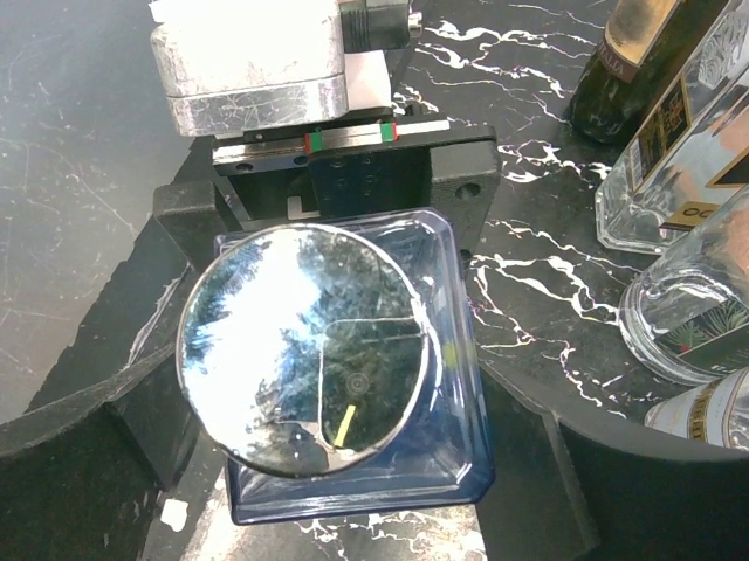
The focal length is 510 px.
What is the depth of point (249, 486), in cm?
10.4
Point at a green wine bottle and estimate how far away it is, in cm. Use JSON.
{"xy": [655, 28], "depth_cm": 35.2}
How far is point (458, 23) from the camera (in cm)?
53.0
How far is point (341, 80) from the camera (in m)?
0.114
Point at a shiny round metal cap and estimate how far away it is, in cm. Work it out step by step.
Location: (303, 351)
Edges: (198, 416), (410, 285)
Size in the image = √((410 − 198)² + (416 − 285)²) = 249 px
True size ≈ 3.9 cm
Distance from the camera = focal length × true size / size in the image = 510 × 3.9 / 249 = 8.0 cm
